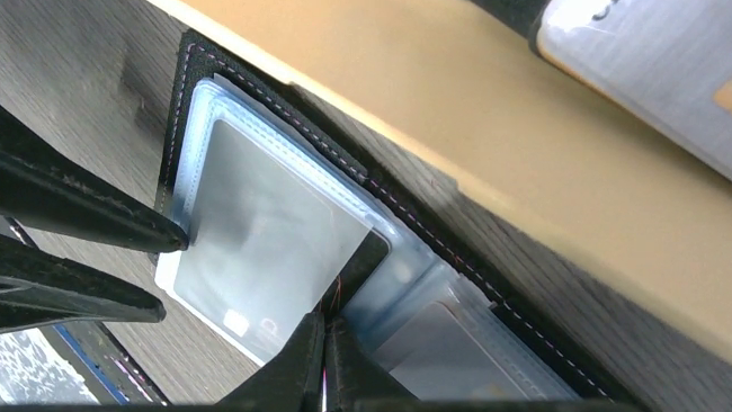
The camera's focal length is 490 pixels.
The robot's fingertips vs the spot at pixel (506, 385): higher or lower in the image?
higher
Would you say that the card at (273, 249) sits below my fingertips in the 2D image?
no
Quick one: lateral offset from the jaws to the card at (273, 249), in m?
left by 0.014 meters
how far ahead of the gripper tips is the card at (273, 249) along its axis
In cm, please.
1.1 centimeters
